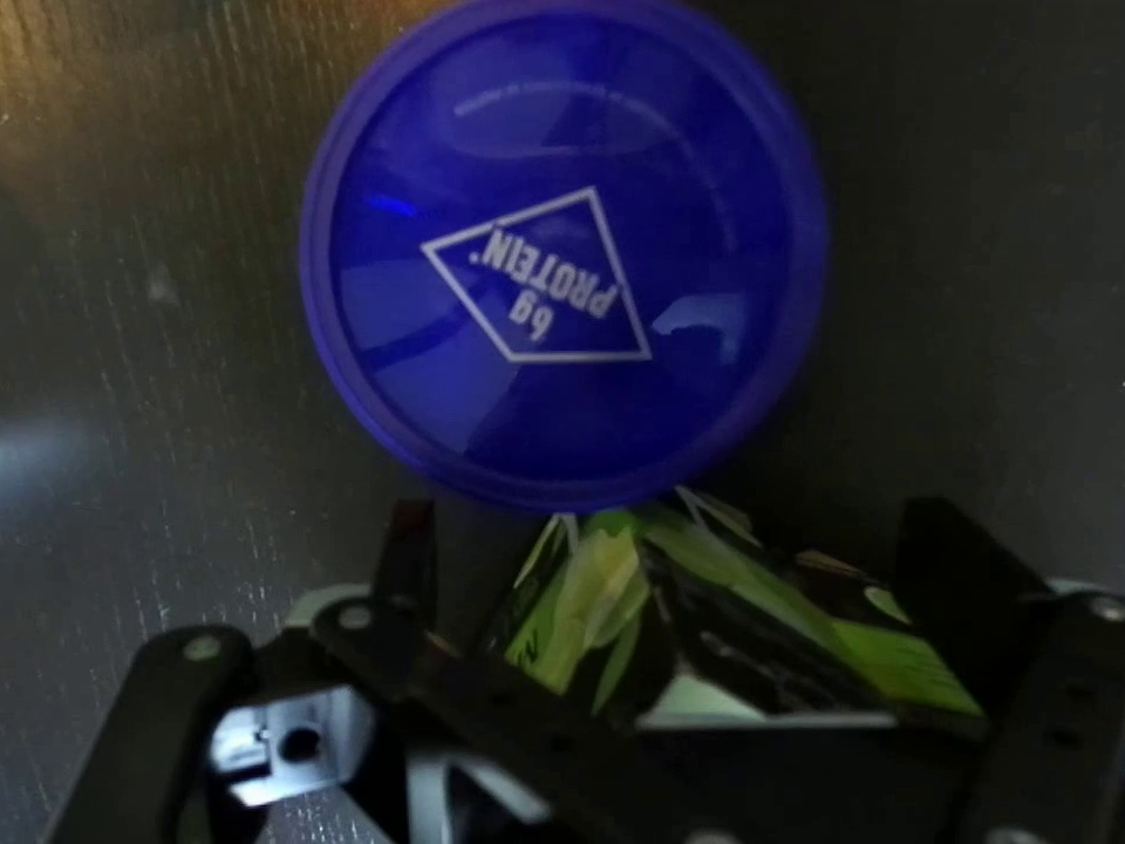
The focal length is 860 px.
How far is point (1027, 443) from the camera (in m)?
0.21
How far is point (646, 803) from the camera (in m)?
0.07
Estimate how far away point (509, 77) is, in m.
0.14
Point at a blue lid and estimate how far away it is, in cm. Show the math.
Position in the image: (563, 238)
Opposite edges: (301, 255), (824, 255)
Size in the image = 824 - 301 = 523 px
Real size ~ 8.6 cm
Depth = focal length * real size / size in the image = 860 * 8.6 / 523 = 14.1 cm
